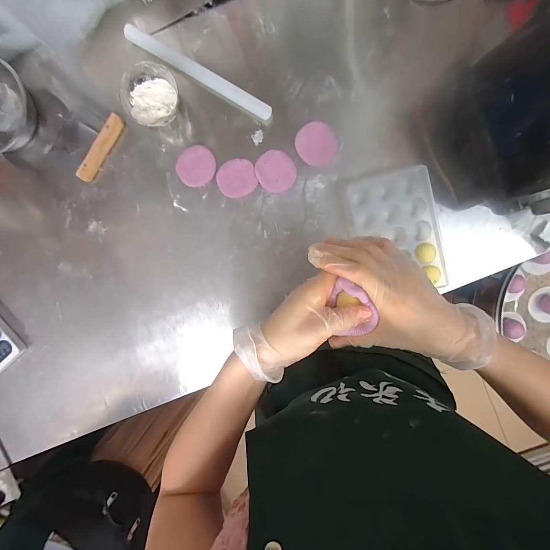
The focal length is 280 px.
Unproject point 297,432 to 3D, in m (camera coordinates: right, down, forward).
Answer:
(0.021, 0.149, 0.266)

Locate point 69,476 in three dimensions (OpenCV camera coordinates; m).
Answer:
(-0.471, 0.462, 0.647)

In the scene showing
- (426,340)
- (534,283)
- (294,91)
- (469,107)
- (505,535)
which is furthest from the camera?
(534,283)

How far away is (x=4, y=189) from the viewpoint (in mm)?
714

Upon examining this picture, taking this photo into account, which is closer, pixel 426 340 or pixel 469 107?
pixel 426 340

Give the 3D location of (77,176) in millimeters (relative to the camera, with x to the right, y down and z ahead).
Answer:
(-409, -203, 583)

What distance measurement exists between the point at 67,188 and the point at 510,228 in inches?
36.33

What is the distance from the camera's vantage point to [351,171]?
57.6cm

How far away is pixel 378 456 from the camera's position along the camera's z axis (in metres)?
0.233

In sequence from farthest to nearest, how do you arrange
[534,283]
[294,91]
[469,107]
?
[534,283]
[469,107]
[294,91]

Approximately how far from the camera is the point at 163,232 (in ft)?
1.984

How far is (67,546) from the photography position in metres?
0.556

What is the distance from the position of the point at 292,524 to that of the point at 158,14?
0.865 m

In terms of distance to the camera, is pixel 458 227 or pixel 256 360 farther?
pixel 458 227

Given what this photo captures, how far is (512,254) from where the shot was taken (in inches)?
22.42

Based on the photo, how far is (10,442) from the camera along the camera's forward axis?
0.665 meters

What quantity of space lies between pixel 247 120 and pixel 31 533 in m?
0.935

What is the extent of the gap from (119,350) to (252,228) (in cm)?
40.6

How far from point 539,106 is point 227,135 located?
0.591 meters

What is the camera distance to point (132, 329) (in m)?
0.634

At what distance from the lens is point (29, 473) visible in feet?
2.272

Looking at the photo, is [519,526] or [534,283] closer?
[519,526]

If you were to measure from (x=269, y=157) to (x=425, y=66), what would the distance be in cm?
45.8
